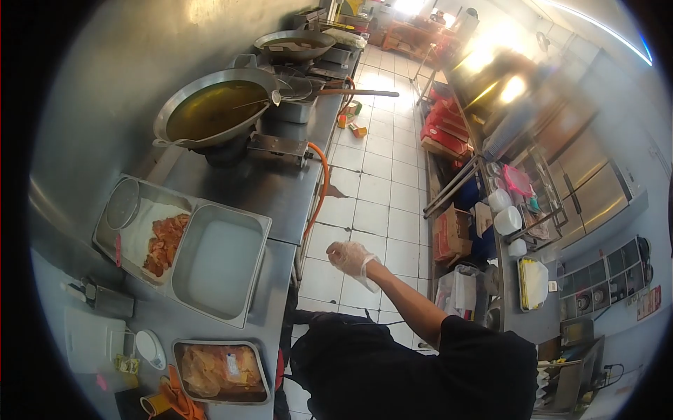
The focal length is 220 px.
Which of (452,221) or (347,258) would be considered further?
(452,221)

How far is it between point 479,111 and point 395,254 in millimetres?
1434

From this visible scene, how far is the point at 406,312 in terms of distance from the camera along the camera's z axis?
436mm

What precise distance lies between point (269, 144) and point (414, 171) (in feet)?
5.508

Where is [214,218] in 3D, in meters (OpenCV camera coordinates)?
(-0.465, 0.030, 0.569)

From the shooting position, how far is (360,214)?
5.916 feet

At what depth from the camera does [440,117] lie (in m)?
2.168

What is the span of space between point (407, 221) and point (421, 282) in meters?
0.551

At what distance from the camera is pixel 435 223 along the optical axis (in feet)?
5.605

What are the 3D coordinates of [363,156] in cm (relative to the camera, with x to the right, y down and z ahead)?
(3.0, -52.4, 213.5)

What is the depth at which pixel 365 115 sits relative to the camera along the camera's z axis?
2500 millimetres

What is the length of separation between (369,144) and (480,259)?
165.2 cm

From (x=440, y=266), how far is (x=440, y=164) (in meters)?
1.206

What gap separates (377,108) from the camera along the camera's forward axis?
8.858 feet

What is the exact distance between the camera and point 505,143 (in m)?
1.114

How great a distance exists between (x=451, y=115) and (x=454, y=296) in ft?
6.691

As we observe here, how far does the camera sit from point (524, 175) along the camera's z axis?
3.694 ft

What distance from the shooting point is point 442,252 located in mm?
1499

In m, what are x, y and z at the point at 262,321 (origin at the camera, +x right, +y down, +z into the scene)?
(-0.335, 0.388, 0.609)
